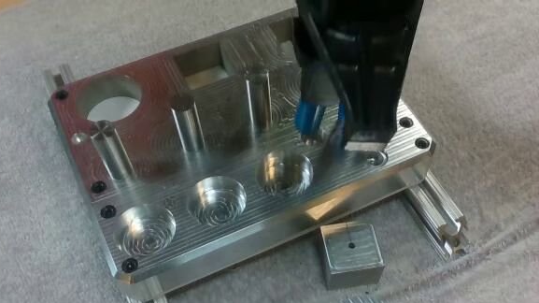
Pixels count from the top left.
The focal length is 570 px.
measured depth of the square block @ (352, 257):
403 millimeters
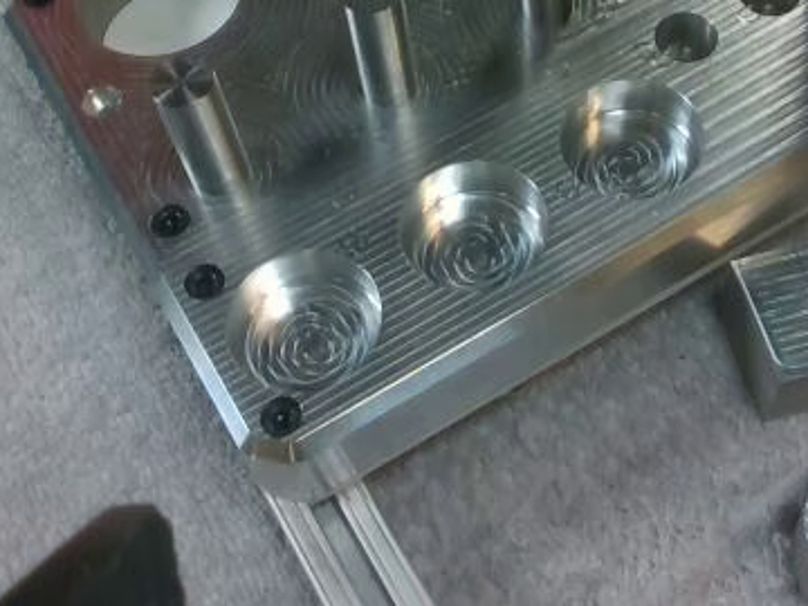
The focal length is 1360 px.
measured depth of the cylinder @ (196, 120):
350 millimeters
